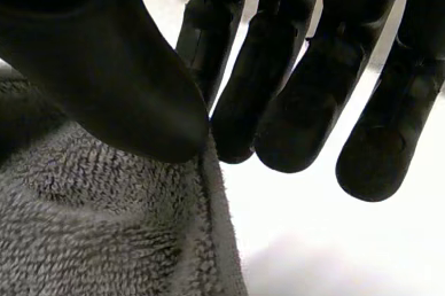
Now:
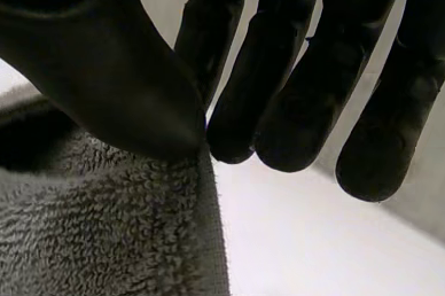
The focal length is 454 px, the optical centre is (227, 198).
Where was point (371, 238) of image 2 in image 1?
out of view
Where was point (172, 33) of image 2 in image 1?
out of view
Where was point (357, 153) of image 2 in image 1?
on the gripper
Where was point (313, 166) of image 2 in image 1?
hidden
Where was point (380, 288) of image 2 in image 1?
out of view
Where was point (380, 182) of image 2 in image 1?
on the gripper
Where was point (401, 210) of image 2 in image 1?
out of view
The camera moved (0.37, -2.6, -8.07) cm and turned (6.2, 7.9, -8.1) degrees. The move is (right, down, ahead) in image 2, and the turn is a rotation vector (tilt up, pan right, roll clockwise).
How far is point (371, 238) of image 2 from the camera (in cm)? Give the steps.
In image 1: out of view, so can't triangulate
Depth by eye ≈ 56.8 cm
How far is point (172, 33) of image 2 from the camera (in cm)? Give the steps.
In image 1: out of view, so can't triangulate
Depth by eye ≈ 84.7 cm
